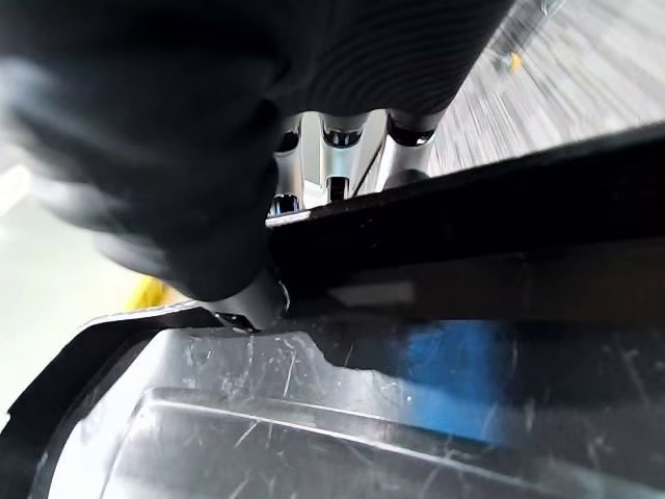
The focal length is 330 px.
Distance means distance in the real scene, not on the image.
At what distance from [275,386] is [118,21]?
11.7 centimetres

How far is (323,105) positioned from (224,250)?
0.043 metres

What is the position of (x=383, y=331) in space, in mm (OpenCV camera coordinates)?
(24, 23, 116)

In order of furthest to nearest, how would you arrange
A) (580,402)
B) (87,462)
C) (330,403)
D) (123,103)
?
(87,462)
(330,403)
(580,402)
(123,103)

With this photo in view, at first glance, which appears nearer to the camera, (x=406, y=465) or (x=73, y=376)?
(x=406, y=465)

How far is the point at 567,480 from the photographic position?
74mm

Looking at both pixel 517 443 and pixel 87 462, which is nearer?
pixel 517 443

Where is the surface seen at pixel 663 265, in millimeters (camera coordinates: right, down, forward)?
(95, 0, 89)

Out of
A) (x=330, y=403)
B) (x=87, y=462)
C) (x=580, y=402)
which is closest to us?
(x=580, y=402)

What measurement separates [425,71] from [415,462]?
98 mm

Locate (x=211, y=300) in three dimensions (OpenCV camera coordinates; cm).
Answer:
(-2.9, 1.0, 9.0)

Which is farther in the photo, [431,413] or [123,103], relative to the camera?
[431,413]

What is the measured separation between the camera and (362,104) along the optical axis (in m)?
0.081

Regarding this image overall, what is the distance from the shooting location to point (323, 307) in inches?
5.31

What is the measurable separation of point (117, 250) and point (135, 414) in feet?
0.435

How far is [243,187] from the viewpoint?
0.064 metres

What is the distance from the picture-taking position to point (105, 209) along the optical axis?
0.177ft

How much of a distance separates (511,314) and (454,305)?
0.016 meters

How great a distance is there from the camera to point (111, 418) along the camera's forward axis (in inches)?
6.75

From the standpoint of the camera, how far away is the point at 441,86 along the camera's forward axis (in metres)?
0.078

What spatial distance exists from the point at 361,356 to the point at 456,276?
0.044 meters

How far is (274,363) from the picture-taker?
0.437 ft

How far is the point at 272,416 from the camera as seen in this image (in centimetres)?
12.1
